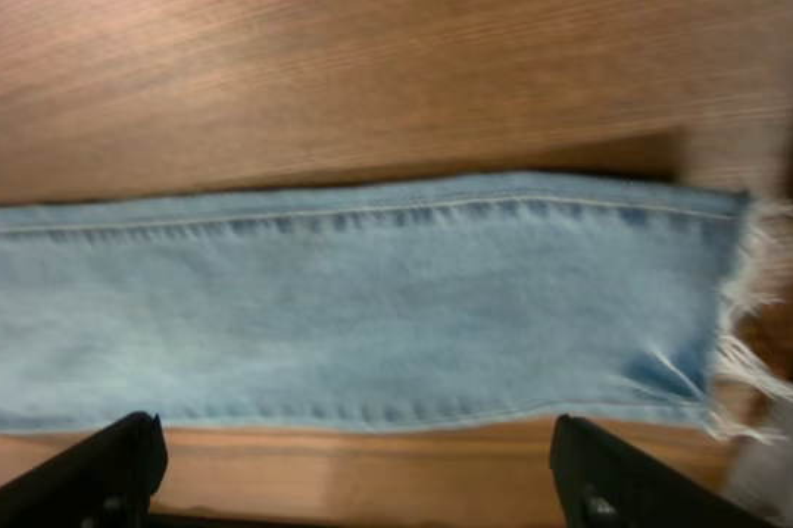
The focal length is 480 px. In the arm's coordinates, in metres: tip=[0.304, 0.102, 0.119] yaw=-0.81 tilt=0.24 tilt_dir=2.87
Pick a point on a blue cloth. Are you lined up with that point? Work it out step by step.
Blue cloth: at (477, 299)
Where the gripper would land: (421, 186)
Error right in the image ≈ 0.030 m
Error up in the image ≈ -0.055 m
Image right, in the arm's axes = (cos(yaw), sin(yaw)) = (cos(-0.81), sin(-0.81)) = (0.689, -0.724)
Image up, in the arm's axes = (-sin(yaw), cos(yaw)) = (0.724, 0.689)
Move = error right × image right + error up × image up = 0.030 × (0.689, -0.724) + (-0.055) × (0.724, 0.689) = (-0.019, -0.060) m
New position = tip + move = (0.304, 0.102) + (-0.019, -0.060) = (0.285, 0.042) m
Distance to move = √((-0.019)² + (-0.060)²) = 0.063 m
Lined up (within 0.02 m)? 0.063 ≥ 0.02, so no
